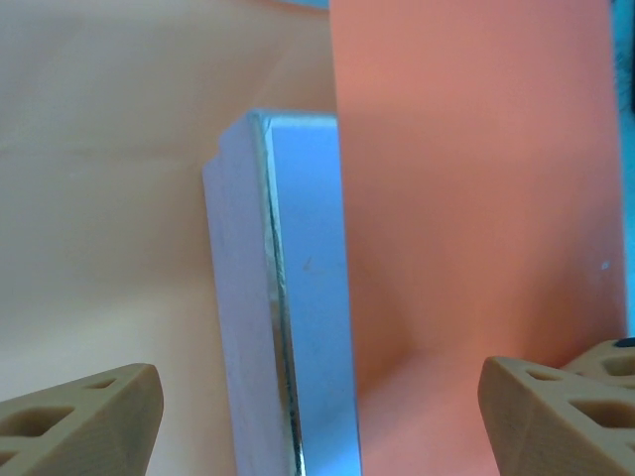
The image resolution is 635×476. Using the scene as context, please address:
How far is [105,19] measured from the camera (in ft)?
0.435

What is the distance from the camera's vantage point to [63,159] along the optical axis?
0.127m

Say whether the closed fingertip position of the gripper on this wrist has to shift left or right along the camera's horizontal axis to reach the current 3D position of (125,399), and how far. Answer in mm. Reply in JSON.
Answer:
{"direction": "left", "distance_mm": 40}

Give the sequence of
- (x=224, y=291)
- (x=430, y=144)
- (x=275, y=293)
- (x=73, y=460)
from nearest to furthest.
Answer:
(x=73, y=460)
(x=275, y=293)
(x=430, y=144)
(x=224, y=291)

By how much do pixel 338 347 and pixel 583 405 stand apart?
0.049 m

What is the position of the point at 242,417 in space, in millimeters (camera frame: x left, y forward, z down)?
(24, 129, 61)

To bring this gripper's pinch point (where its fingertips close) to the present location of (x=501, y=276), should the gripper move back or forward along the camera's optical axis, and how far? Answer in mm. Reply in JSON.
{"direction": "forward", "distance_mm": 24}

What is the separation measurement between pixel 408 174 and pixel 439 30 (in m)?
0.042

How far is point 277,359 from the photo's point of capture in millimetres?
87

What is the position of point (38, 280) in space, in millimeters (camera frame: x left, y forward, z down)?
(89, 124, 14)

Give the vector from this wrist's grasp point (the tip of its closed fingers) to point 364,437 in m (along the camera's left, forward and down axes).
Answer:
(-0.012, 0.004, 0.017)

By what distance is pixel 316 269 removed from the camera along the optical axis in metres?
0.088

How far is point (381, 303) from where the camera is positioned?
10.0 centimetres

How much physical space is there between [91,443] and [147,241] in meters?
0.082

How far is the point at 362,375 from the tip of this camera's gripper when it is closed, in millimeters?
12

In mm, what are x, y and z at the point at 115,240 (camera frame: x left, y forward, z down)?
(69, 134, 2)

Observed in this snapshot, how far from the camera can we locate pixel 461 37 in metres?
0.110

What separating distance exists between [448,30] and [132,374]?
0.120m

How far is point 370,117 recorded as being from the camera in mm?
99

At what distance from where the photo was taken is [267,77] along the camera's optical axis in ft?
0.522

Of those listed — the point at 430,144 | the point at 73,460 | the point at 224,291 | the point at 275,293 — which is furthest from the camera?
the point at 224,291

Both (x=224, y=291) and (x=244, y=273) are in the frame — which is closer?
(x=244, y=273)

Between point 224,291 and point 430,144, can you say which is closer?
point 430,144

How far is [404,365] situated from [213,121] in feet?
0.363

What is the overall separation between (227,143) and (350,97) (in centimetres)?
3.5

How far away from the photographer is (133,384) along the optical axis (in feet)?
0.269
